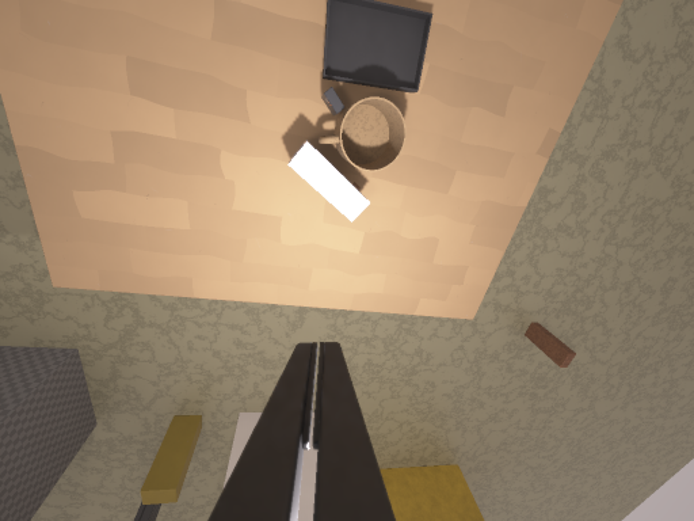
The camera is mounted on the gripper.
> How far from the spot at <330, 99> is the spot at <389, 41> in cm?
13.7 cm.
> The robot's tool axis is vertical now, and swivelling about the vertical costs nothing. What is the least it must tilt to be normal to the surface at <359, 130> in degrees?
0 deg.
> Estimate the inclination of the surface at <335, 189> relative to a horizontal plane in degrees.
0 deg.
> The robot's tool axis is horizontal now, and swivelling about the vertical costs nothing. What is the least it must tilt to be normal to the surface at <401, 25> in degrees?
90 deg.
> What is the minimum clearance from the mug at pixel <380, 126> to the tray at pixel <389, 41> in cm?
2.3 cm.
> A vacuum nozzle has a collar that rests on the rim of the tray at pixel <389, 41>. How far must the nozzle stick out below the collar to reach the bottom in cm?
1.8 cm.
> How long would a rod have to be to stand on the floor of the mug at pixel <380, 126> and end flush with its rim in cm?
7.4 cm.
